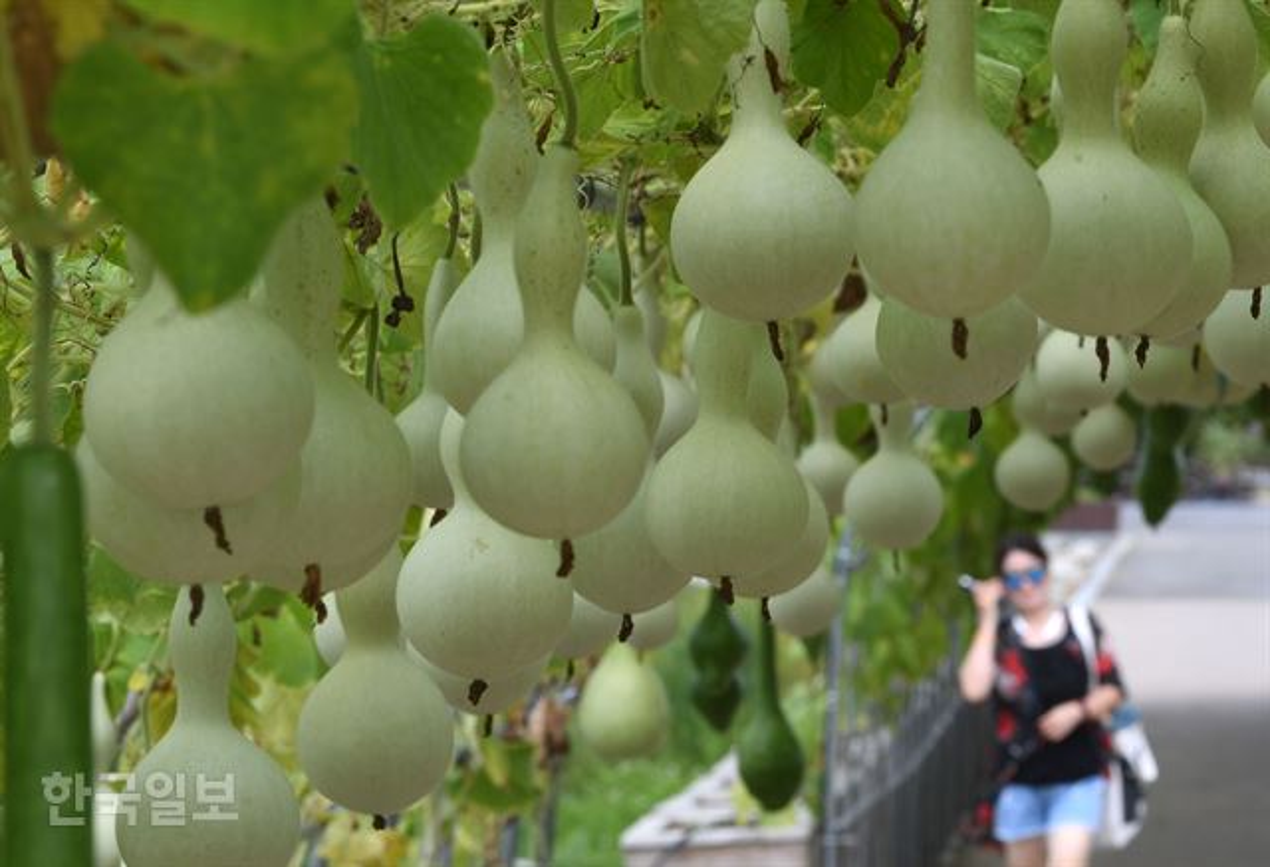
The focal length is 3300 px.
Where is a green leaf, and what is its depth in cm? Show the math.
Position in the image: (207, 153)
Edges: (68, 157), (346, 149)
Apparent size = sqrt((346 - 68)^2 + (157 - 149)^2) = 278 px
Physical size ≈ 16.8 cm
Distance from the camera = focal length * physical size / apparent size = 3300 * 16.8 / 278 = 199.4 cm
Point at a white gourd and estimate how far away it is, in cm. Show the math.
Position in the image: (552, 391)
Edges: (552, 145), (556, 538)
Apparent size = sqrt((556 - 552)^2 + (538 - 145)^2) = 393 px
Physical size ≈ 28.4 cm
Distance from the camera = focal length * physical size / apparent size = 3300 * 28.4 / 393 = 238.5 cm
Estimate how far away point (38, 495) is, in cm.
197.0
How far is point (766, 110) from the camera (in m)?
2.616
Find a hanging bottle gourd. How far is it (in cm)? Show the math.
Position in the image: (340, 425)
Edges: (308, 203), (348, 584)
Apparent size = sqrt((348 - 308)^2 + (584 - 203)^2) = 383 px
Physical size ≈ 27.9 cm
Distance from the camera = focal length * physical size / apparent size = 3300 * 27.9 / 383 = 240.4 cm
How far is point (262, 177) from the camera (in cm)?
199.1
